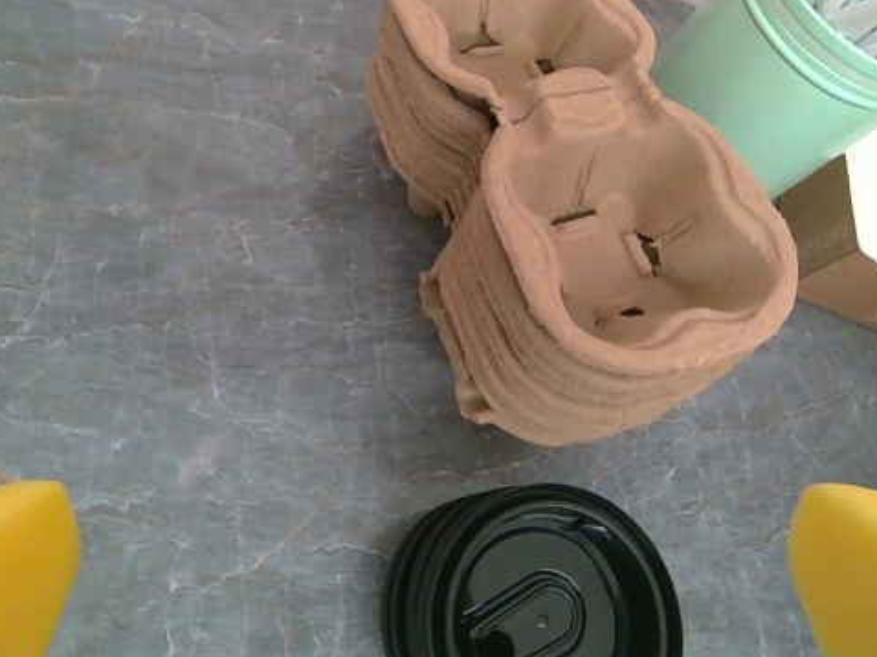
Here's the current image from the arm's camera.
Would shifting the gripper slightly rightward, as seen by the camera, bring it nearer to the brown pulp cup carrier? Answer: yes
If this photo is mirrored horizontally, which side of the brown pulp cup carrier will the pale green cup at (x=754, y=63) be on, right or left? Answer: left
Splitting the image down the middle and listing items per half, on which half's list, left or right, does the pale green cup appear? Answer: right
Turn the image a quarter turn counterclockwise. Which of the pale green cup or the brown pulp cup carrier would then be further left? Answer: the pale green cup
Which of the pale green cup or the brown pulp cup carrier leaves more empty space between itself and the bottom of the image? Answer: the pale green cup
